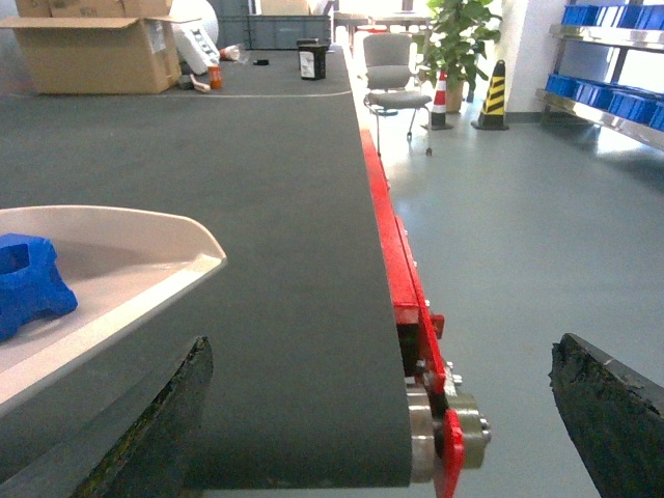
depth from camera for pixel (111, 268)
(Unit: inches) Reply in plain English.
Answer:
Roughly 11.3 inches from the viewpoint.
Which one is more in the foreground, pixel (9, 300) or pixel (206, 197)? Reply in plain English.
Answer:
Should be pixel (9, 300).
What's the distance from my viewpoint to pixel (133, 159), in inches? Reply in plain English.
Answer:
Estimated at 35.9 inches.
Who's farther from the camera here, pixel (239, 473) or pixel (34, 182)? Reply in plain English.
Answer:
Pixel (34, 182) is more distant.
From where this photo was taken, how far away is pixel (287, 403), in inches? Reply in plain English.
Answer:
Pixel (287, 403) sits about 14.0 inches away.
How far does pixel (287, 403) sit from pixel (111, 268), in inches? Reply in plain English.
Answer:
They're about 7.0 inches apart.
